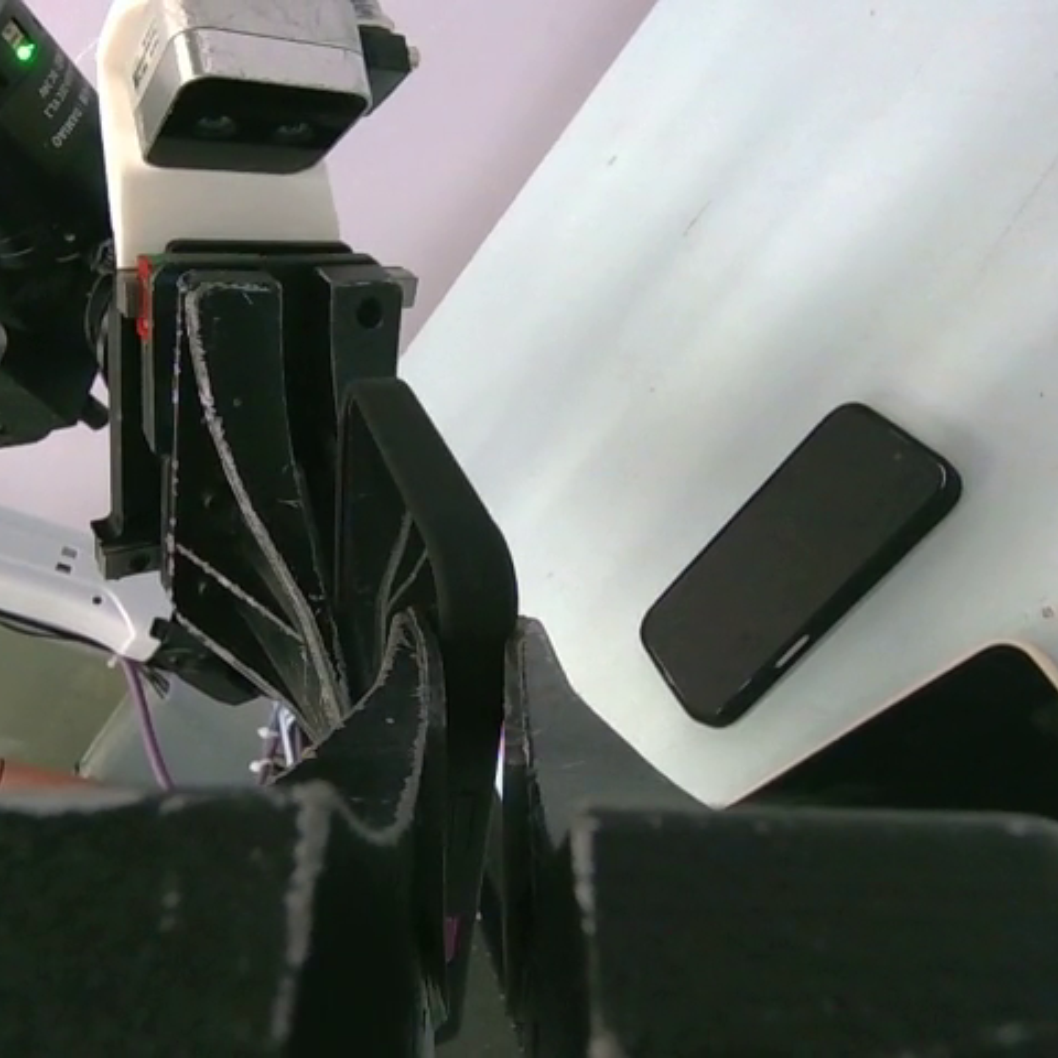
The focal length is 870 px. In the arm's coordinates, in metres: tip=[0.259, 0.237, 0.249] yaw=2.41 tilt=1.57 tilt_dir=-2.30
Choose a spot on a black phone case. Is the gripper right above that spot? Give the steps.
Black phone case: at (922, 519)
Spot straight below the gripper: (1003, 898)
Offset right in the picture ≈ 0.024 m (measured in the arm's xy plane; from this camera angle, the point appears left of the landing spot)
Offset up in the picture ≈ 0.135 m
Picture right, in the arm's axes = (cos(yaw), sin(yaw)) = (cos(2.41), sin(2.41)) = (-0.744, 0.668)
Picture up, in the arm's axes = (-sin(yaw), cos(yaw)) = (-0.668, -0.744)
Move = offset right × picture right + offset up × picture up = 0.024 × (-0.744, 0.668) + 0.135 × (-0.668, -0.744) = (-0.108, -0.084) m
Target = tip + move = (0.259, 0.237) + (-0.108, -0.084) = (0.151, 0.153) m
Distance to move = √((-0.108)² + (-0.084)²) = 0.137 m
Lined up (within 0.02 m)? 0.137 ≥ 0.02, so no
